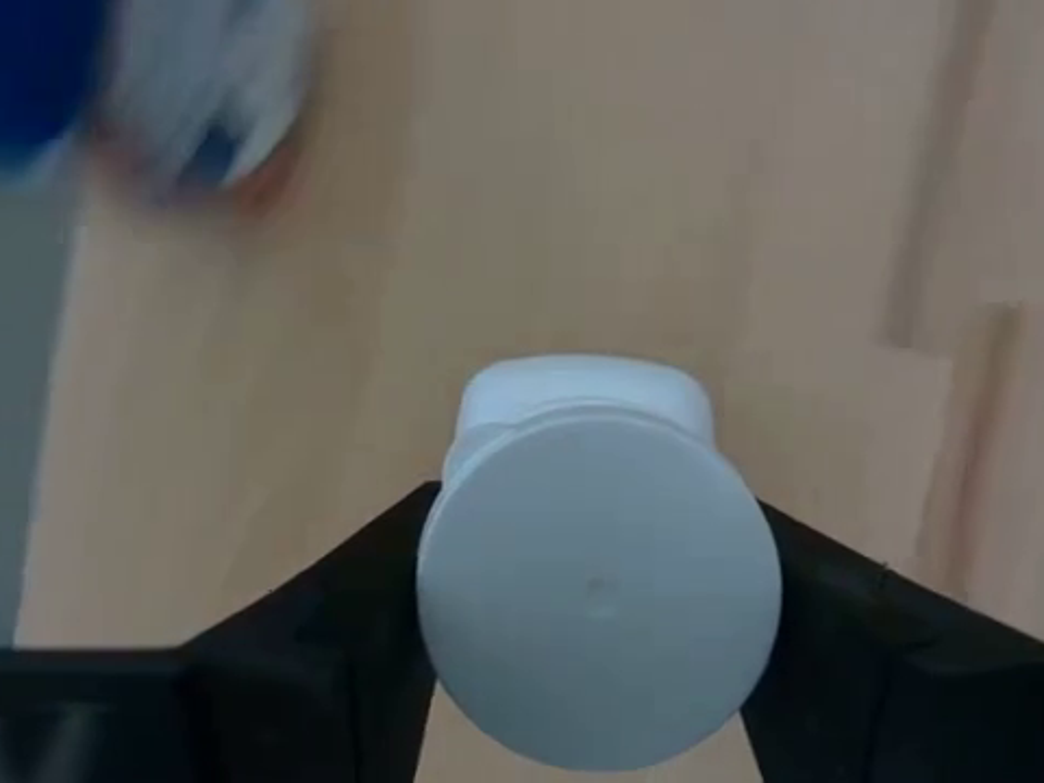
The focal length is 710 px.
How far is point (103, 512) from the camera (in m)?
0.17
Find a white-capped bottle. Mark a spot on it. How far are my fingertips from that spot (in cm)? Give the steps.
Where the fingertips would meet: pixel (585, 520), depth ≈ 11.0 cm
White-capped bottle: pixel (597, 564), depth ≈ 7.6 cm
Ahead = object depth - fingertip depth = 7.6 - 11.0 = -3.4 cm
Right of the fingertips ≈ -0.2 cm
Down from the fingertips ≈ -0.1 cm
Total distance = √(ahead² + right² + down²) = √((-3.4)² + (-0.2)² + (-0.1)²) = 3.4 cm
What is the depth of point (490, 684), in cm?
7.6
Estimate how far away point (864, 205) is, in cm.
29.6
